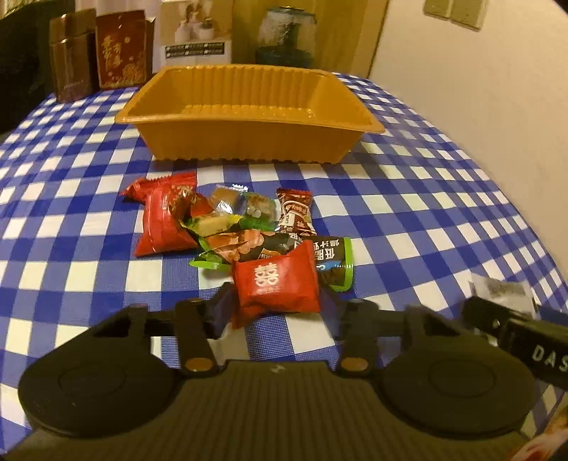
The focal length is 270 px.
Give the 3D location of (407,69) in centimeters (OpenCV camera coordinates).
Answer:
(32.0, -37.9, 50.9)

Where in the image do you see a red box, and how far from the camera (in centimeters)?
[122,53], 37.1 centimeters

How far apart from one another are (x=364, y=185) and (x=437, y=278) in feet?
0.426

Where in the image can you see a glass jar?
[285, 38]

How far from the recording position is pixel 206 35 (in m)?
0.372

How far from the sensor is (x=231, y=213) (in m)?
0.209

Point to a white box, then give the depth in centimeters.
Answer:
[197,32], 36.3 centimeters

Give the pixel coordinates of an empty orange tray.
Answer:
(248, 113)

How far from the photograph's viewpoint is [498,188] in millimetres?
341

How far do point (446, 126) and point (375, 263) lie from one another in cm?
43.5

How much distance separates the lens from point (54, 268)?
158 mm

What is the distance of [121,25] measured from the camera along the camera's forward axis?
0.325 meters

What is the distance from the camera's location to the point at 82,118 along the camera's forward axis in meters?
0.332

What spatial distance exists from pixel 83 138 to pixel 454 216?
0.506 metres

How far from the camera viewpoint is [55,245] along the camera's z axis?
17.3cm

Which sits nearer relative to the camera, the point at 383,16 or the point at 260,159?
the point at 260,159

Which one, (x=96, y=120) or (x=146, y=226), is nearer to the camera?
(x=146, y=226)

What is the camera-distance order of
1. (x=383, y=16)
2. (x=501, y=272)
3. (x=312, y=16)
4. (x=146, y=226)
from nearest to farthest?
(x=146, y=226) → (x=501, y=272) → (x=312, y=16) → (x=383, y=16)

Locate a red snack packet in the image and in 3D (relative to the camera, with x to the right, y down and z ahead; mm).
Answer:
[277,283], at (1, 33, 145)

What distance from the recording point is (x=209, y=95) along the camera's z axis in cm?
37.4

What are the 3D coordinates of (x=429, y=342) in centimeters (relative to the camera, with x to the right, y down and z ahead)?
(4.5, 3.5, 6.2)

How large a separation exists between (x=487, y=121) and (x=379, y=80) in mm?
361
